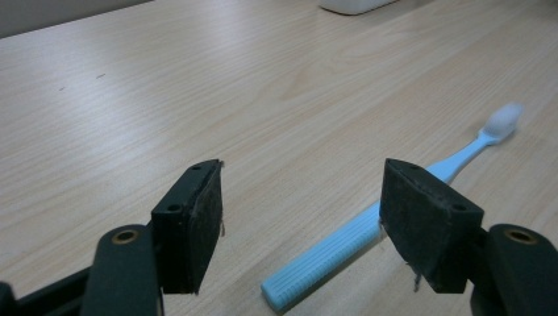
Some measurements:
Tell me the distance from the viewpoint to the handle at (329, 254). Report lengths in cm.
The distance from the camera to the handle at (329, 254) is 12.4 cm.
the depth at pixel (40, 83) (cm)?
Looking through the camera, pixel (40, 83) is about 25.0 cm away.
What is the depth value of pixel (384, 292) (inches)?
Measured from the camera, pixel (384, 292) is 4.5 in away.
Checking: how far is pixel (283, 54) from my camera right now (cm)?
Measured from the camera, pixel (283, 54) is 27.6 cm away.
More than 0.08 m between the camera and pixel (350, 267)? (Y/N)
Y.
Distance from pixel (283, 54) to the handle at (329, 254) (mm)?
The vector from the handle at (329, 254) to pixel (283, 54) has a length of 209 mm.
